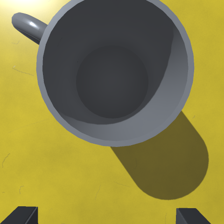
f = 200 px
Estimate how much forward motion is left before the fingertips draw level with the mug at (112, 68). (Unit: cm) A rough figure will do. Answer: 10
